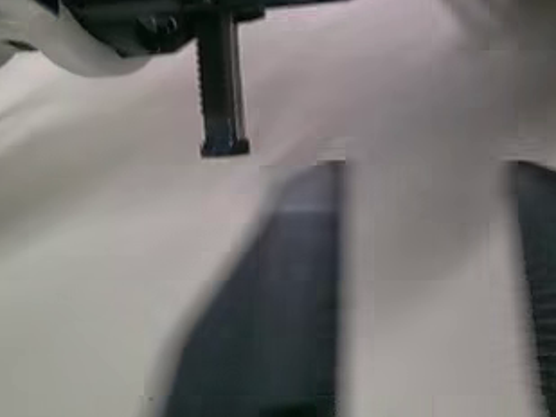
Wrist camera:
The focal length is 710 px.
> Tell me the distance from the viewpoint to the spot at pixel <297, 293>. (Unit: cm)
7
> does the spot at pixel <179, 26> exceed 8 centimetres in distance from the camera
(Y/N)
Y
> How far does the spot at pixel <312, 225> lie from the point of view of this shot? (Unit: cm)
8
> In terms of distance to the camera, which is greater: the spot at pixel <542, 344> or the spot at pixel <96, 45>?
spot at pixel <96, 45>
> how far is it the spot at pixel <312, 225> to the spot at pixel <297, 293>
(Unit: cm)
1
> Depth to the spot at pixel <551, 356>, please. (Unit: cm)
8
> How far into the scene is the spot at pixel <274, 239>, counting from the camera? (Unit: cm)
8
